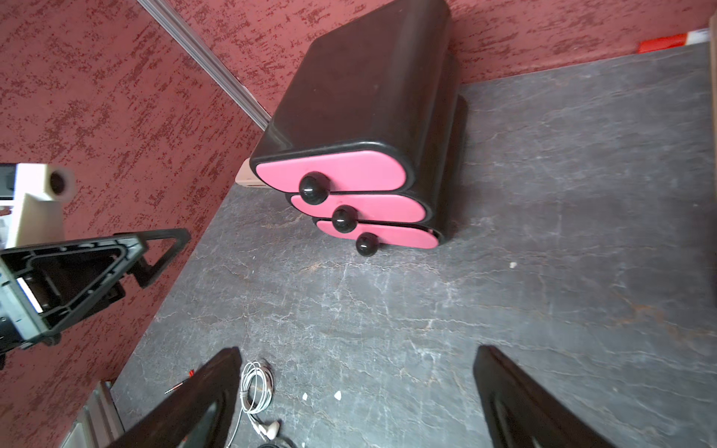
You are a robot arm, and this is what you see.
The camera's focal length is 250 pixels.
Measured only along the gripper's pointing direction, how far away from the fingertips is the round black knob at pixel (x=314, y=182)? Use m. Something like 0.162 meters.
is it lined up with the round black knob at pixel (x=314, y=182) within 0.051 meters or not yes
